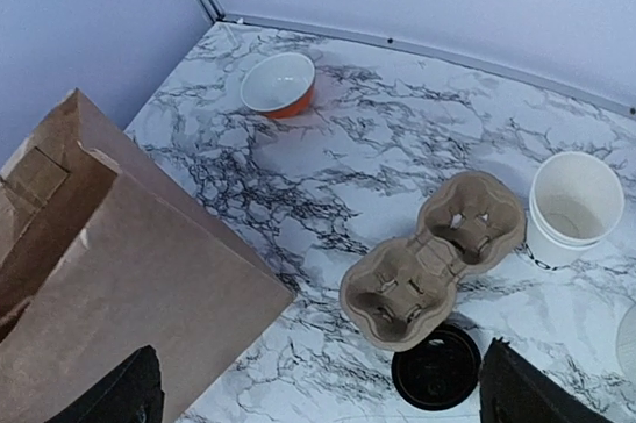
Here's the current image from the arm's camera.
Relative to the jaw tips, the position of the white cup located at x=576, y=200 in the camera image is higher.
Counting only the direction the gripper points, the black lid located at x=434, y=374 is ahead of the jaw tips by 173 millimeters.
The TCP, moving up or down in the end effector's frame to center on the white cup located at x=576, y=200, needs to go 81 millimeters down.
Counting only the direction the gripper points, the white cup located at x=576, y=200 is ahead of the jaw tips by 219 millimeters.
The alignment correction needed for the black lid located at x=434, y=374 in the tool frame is 120 millimeters right and 258 millimeters down.
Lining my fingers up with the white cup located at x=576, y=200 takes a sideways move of 247 millimeters right.
